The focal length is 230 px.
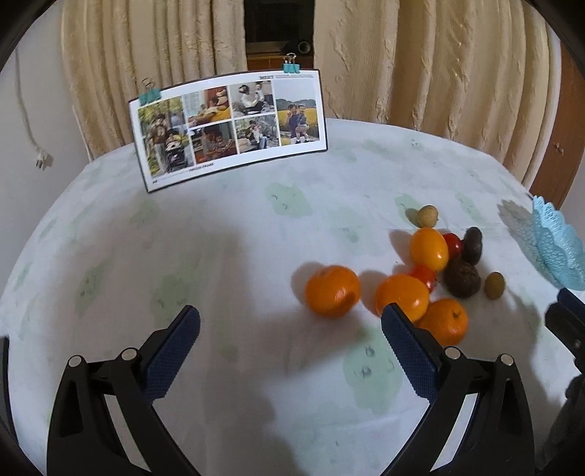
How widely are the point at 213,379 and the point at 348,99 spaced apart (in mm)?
718

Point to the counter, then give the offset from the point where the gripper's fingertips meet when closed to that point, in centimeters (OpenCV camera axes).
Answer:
[219,256], offset (-6.4, -2.1, 6.7)

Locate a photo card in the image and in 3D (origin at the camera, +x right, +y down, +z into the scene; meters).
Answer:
(230, 128), at (-0.084, -0.161, 0.284)

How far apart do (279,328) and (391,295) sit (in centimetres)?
8.2

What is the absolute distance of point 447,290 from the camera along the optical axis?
0.168 m

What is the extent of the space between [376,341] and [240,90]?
33.7 centimetres

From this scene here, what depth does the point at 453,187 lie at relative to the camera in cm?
29.3

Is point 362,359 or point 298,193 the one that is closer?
point 362,359

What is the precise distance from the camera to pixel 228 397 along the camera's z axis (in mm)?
116

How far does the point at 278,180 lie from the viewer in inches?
11.24

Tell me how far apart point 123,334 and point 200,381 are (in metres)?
0.082

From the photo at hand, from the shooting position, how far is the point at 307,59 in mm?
508

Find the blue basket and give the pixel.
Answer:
(558, 249)

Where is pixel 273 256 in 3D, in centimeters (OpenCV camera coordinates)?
(-1.5, 1.3, 19.9)

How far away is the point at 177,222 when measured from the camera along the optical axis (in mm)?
231

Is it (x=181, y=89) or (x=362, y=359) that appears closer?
(x=362, y=359)

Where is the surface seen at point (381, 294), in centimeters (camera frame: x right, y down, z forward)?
(6.4, 3.7, 14.6)

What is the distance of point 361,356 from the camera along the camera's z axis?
0.446ft

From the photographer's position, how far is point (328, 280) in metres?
0.144

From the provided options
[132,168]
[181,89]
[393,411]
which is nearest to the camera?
[393,411]
